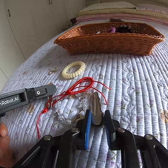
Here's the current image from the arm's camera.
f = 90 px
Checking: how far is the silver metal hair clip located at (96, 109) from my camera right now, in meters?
0.125 meters
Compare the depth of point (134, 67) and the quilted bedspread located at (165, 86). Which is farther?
point (134, 67)
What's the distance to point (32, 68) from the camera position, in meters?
0.302 meters
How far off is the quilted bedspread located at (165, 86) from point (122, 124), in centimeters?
10.7 centimeters
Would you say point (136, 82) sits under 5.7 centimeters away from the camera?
no
